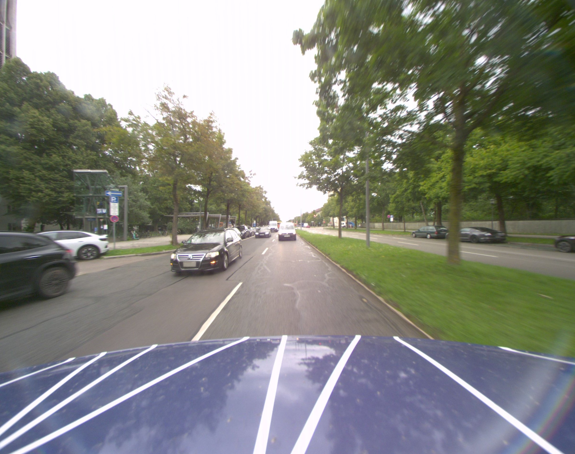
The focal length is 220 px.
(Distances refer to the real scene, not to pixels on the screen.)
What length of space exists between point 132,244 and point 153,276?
14777 mm

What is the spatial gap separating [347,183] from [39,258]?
16.0 m

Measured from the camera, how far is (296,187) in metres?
16.0

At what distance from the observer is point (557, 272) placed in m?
7.46

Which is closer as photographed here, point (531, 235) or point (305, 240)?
point (305, 240)

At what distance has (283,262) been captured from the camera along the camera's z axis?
948cm

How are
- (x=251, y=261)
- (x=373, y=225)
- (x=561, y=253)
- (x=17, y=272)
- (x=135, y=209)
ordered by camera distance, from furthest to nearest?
(x=373, y=225), (x=135, y=209), (x=561, y=253), (x=251, y=261), (x=17, y=272)

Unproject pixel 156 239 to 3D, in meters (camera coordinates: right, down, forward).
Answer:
(-15.64, 1.48, 25.84)

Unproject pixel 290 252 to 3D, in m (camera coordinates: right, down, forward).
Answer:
(0.18, 1.53, 12.94)

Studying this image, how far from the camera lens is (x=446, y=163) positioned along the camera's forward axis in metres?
23.9

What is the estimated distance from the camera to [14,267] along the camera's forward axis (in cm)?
430

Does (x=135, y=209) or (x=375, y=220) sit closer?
(x=135, y=209)

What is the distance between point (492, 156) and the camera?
17671 millimetres

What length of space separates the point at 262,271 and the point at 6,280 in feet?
19.4

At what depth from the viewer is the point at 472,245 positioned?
55.5ft

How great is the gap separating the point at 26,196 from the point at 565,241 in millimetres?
44548

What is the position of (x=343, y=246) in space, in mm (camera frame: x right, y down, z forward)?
(3475, 1193, 13615)

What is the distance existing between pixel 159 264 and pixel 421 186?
27659 mm

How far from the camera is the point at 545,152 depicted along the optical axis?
1379 cm

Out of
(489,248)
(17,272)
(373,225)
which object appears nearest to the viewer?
(17,272)

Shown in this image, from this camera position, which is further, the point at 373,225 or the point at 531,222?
the point at 373,225

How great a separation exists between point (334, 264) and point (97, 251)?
1256 cm

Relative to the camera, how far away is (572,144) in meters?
12.7
